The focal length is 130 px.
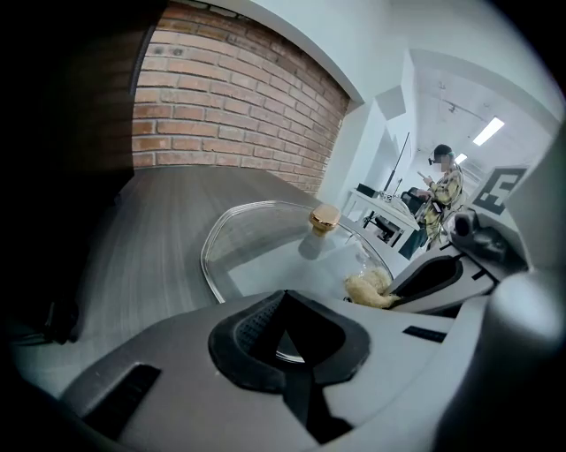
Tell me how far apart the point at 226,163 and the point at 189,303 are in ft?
1.986

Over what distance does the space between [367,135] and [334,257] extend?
1080 millimetres

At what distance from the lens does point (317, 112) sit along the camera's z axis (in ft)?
2.201

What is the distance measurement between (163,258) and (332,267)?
227 mm

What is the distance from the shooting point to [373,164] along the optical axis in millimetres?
1284

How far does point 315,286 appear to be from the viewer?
15.3cm

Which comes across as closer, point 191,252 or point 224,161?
point 191,252

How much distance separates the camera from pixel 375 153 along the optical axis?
99.4 cm

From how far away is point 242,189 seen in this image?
362 mm

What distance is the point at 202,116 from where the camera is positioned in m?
0.379

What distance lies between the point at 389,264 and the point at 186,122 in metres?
0.759

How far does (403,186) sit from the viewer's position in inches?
85.44

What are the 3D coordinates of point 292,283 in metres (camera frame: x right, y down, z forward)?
(0.010, 0.070, 0.149)

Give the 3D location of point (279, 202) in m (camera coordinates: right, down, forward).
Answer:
(-0.010, -0.057, 0.343)

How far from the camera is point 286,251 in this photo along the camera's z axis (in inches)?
7.71

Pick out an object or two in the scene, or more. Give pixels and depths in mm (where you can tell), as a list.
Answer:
- brick wall [221, 115]: 420 mm
- glass pot lid [256, 247]

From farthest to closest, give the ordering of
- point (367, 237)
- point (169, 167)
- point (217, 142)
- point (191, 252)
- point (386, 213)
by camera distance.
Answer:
point (386, 213)
point (217, 142)
point (169, 167)
point (367, 237)
point (191, 252)

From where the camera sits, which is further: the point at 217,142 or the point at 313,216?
the point at 217,142
